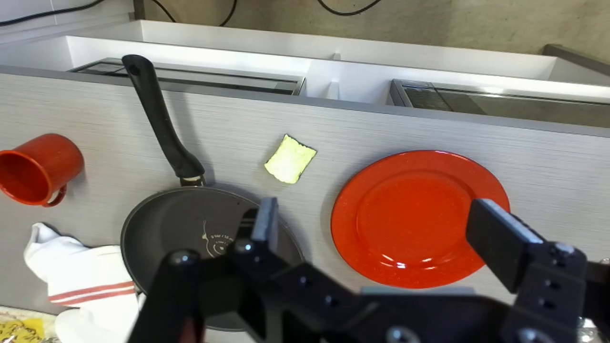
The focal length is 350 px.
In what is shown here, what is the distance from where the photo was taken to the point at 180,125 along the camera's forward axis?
0.53 m

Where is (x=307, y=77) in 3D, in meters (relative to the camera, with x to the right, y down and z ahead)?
(0.009, -0.246, 0.911)

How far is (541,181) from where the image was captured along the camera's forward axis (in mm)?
498

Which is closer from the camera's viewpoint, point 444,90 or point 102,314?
point 102,314

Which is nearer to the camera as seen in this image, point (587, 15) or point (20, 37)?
point (20, 37)

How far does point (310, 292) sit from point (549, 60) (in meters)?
1.34

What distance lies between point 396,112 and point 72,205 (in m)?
0.58

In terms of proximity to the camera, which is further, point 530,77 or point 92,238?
point 530,77

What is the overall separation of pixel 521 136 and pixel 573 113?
1.312ft

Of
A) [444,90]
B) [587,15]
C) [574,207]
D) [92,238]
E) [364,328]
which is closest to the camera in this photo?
[364,328]

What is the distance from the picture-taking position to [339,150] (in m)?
0.52

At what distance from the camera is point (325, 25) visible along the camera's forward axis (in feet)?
4.41

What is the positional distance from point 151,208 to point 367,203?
13.62 inches

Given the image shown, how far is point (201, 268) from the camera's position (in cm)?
10.5

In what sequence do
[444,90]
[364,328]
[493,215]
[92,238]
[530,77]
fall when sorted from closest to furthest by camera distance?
[364,328] < [493,215] < [92,238] < [444,90] < [530,77]

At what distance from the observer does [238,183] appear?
564mm

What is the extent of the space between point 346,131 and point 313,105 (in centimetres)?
6.1

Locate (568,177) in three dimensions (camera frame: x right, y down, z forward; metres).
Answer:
(0.370, 0.009, 0.490)

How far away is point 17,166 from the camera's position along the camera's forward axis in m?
0.55

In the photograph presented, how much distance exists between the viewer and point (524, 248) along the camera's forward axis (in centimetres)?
12.4

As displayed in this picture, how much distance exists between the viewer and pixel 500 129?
18.49 inches

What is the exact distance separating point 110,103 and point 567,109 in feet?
2.95

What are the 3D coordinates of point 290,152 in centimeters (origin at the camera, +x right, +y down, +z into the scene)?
(-1.9, -2.8, 50.8)
